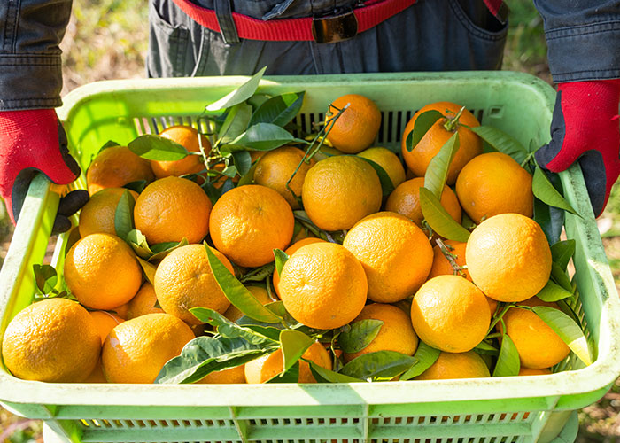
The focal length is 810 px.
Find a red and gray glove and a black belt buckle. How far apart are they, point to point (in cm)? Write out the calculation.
Red and gray glove: at (586, 136), depth ≈ 73.4 cm
Black belt buckle: at (334, 27), depth ≈ 83.0 cm
Gap across the image ≈ 25.6 cm
Depth gap = 83.0 - 73.4 = 9.6 cm
Straight-line distance = √(gap across the image² + depth gap²) = √(25.6² + 9.6²) = 27.3 cm
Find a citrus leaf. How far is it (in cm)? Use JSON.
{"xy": [209, 358], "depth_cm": 64.3}
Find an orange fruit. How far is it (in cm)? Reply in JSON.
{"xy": [391, 255], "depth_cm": 69.5}
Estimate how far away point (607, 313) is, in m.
0.647
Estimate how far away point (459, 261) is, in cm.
73.7
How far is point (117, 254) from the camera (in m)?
0.729
